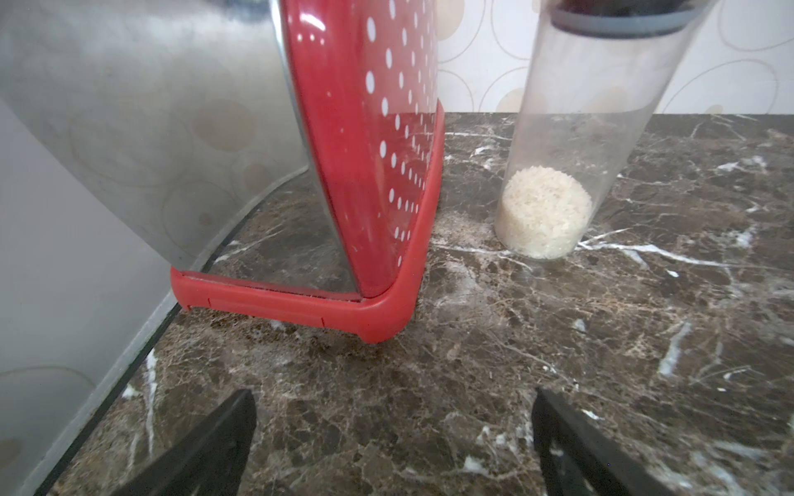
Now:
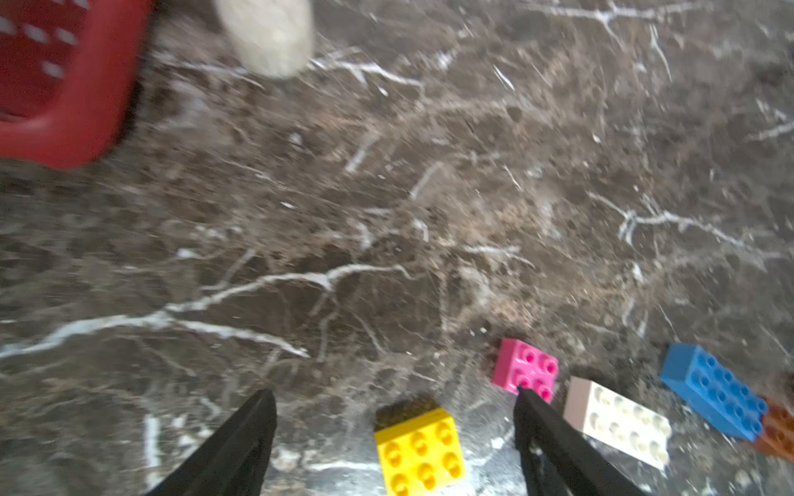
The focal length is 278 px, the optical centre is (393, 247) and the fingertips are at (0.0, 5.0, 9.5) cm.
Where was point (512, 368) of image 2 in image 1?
out of view
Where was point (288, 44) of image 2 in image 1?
[574, 232]
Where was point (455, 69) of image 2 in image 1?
[763, 247]
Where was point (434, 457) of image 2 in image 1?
out of view
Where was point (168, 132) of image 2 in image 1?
[446, 308]
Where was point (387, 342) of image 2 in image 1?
out of view
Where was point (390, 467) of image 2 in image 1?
out of view
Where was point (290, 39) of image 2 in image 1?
[577, 227]
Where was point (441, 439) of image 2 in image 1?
out of view
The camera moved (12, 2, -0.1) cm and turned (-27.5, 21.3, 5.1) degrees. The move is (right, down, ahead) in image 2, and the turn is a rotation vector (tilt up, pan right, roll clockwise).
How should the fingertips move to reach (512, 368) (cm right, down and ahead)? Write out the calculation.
Match in image 1: out of view, so can't triangulate
Estimated depth ≈ 18.5 cm
Right of the camera ≈ 7.9 cm
Down from the camera ≈ 7.5 cm
From the fingertips = (right, down, depth) − fingertips = (7.9, 7.5, 18.5) − (0.0, 5.0, 9.5) = (7.9, 2.5, 9.0) cm
Between the fingers? no
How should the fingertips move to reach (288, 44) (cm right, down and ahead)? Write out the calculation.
Match in image 1: (574, 232)
Lens distortion: small
Corrected for the turn = (574, 232) rotated by (27.5, -21.3, -5.1) degrees = (458, 84)
Shift in x = 458 − 288 = 170 px
Pixels from centre = 458 − 393 = 65 px
Depth = (focal length × move right − pixels from centre × move ahead) / shift = (278 × 12 − 65 × (-0.1)) / 170 = (3336 − (-6.5)) / 170 = 3342.5 / 170 = 19.7 cm
Right of the camera ≈ -7.5 cm
Down from the camera ≈ -13.5 cm
From the fingertips = (right, down, depth) − fingertips = (-7.5, -13.5, 19.7) − (0.0, 5.0, 9.5) = (-7.5, -18.5, 10.2) cm
Between the fingers? no
